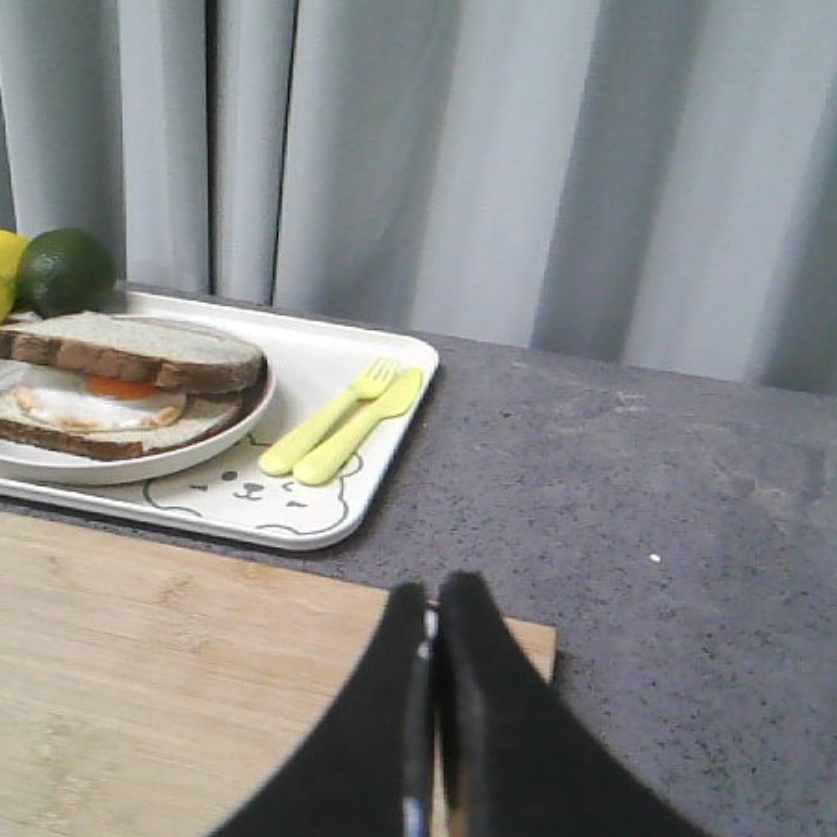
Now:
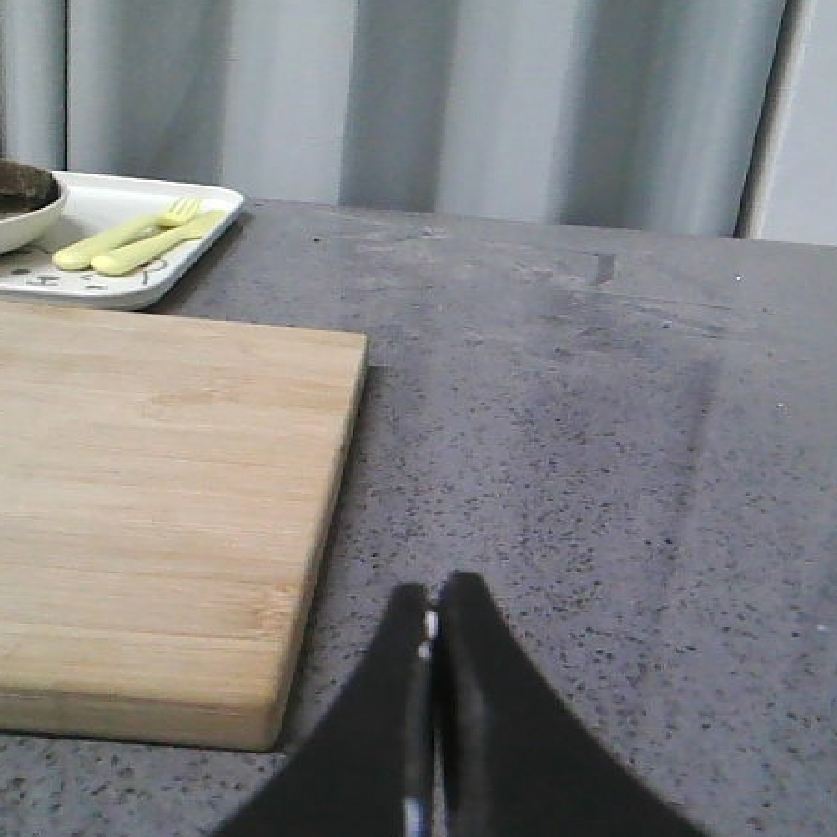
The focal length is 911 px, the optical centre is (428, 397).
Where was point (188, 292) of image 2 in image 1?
[380, 510]
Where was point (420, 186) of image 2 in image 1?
[615, 324]
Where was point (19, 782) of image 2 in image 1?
out of view
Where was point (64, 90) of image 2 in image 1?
[276, 223]
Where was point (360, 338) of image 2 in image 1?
[549, 635]
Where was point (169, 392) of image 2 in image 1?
hidden
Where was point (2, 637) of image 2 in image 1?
out of view
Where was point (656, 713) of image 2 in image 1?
out of view
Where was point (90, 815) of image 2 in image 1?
out of view
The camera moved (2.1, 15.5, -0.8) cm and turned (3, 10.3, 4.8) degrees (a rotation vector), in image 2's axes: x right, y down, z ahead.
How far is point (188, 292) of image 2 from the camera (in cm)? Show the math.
In image 1: (380, 510)
Lens distortion: small
Without the rotation = (380, 510) rotated by (-3, -10.3, -4.8) degrees = (224, 573)
Disparity in y = 573 - 292 = 281 px
Pixels from centre = 573 - 397 = 176 px
Depth = (focal length * move down - pixels from centre * move ahead) / disparity = (911 * 15.5 - 176 * (-0.8)) / 281 = (14120.5 - (-140.8)) / 281 = 14261.3 / 281 = 50.8 cm
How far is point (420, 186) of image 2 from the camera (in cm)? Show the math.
In image 1: (615, 324)
Lens distortion: small
Without the rotation = (615, 324) rotated by (-3, -10.3, -4.8) degrees = (444, 365)
Disparity in y = 365 - 186 = 179 px
Pixels from centre = 365 - 397 = -32 px
Depth = (focal length * move down - pixels from centre * move ahead) / disparity = (911 * 15.5 - (-32) * (-0.8)) / 179 = (14120.5 - 25.6) / 179 = 14094.9 / 179 = 78.7 cm
